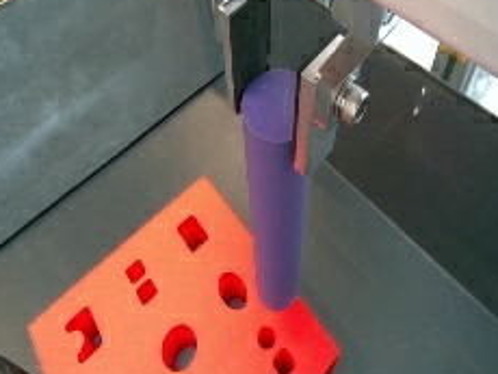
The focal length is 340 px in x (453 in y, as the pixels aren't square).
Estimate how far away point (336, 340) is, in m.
0.375
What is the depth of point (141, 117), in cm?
52.7
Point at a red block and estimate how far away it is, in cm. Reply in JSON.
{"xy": [172, 338], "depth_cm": 34.3}
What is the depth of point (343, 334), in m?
0.377
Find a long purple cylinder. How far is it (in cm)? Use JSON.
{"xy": [278, 193], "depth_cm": 15.8}
